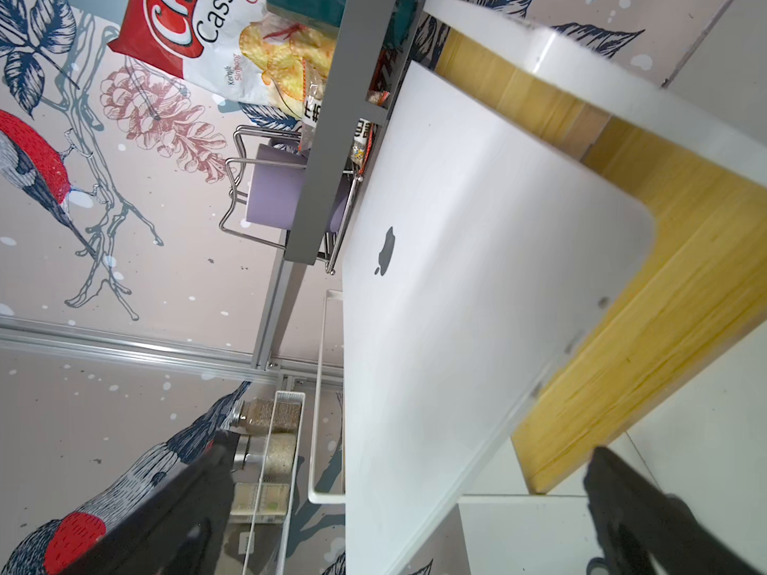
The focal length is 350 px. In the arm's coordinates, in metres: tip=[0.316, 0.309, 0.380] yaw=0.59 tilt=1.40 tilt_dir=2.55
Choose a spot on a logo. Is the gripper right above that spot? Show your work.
Logo: at (389, 237)
Where the gripper would land: (494, 475)
Offset right in the picture ≈ -0.074 m
Offset up in the picture ≈ 0.150 m
Picture right, in the arm's axes = (cos(yaw), sin(yaw)) = (cos(0.59), sin(0.59)) = (0.831, 0.556)
Picture up, in the arm's axes = (-sin(yaw), cos(yaw)) = (-0.556, 0.831)
Move = offset right × picture right + offset up × picture up = -0.074 × (0.831, 0.556) + 0.150 × (-0.556, 0.831) = (-0.145, 0.084) m
Goal = tip + move = (0.316, 0.309) + (-0.145, 0.084) = (0.171, 0.393) m
Length of the move = √((-0.145)² + 0.084²) = 0.168 m
Lined up (within 0.02 m)? 0.168 ≥ 0.02, so no
